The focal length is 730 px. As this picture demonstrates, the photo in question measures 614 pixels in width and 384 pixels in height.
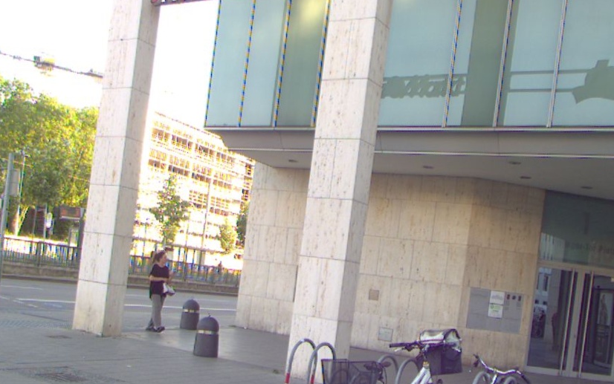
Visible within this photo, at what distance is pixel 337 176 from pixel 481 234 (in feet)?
21.1

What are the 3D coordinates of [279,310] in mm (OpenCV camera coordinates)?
(-702, 2943, 18782)

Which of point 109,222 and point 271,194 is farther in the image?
point 271,194

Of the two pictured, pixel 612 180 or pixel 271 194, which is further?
pixel 271 194

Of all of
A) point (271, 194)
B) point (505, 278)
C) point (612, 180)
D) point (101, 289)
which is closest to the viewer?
point (101, 289)

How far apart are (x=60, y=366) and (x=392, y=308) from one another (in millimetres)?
9133

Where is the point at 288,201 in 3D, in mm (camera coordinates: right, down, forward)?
(-467, 253, 19151)

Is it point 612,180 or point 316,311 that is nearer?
point 316,311

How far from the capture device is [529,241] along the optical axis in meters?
17.0

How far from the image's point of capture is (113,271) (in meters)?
14.0

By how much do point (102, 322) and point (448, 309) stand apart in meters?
7.73

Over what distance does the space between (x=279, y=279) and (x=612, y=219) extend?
9.30 metres

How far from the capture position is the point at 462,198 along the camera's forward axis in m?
17.0

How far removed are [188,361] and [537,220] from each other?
29.7 feet

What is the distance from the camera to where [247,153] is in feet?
57.5

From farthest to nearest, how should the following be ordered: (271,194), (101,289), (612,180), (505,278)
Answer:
(271,194) > (505,278) > (612,180) > (101,289)

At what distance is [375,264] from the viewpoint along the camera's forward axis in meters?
17.7

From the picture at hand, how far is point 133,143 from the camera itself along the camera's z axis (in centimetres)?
1442

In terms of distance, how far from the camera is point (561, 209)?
19.7m

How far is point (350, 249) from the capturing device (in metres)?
11.4

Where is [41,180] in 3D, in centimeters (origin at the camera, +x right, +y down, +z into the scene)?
(-1415, -52, 3965)

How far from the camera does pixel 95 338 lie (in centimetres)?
1349

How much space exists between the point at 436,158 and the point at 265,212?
5.75 m
